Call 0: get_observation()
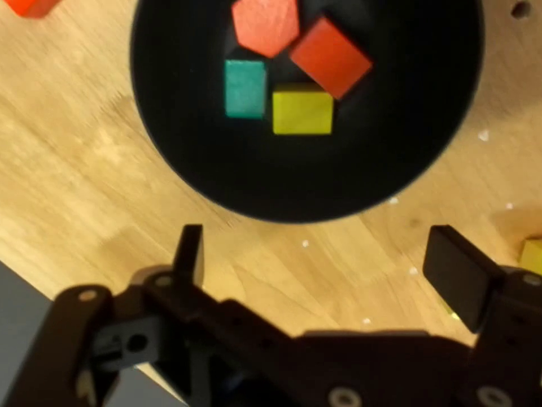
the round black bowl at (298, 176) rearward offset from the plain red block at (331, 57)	2.1 inches
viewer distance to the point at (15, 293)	22.7 inches
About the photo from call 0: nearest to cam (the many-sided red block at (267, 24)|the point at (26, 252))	the many-sided red block at (267, 24)
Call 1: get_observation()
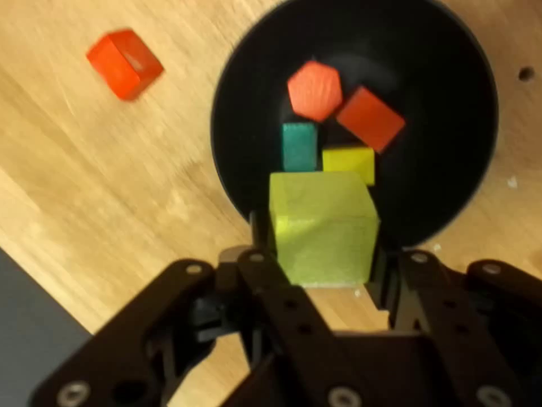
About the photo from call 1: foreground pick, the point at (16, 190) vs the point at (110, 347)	the point at (110, 347)
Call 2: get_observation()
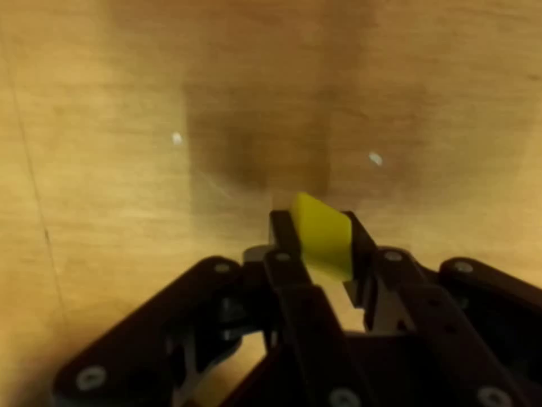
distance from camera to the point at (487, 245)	7.7 inches
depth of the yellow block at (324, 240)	5.8 inches
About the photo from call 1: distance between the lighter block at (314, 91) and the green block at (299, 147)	1.5 inches
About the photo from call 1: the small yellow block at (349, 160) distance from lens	11.6 inches
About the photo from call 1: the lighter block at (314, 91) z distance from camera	11.2 inches
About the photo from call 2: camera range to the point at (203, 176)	7.0 inches
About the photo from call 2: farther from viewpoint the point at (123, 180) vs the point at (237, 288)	the point at (123, 180)
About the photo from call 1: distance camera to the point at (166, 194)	14.2 inches
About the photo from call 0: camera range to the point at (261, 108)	9.8 inches
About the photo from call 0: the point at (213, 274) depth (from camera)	14.5 inches
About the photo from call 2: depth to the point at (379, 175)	7.1 inches
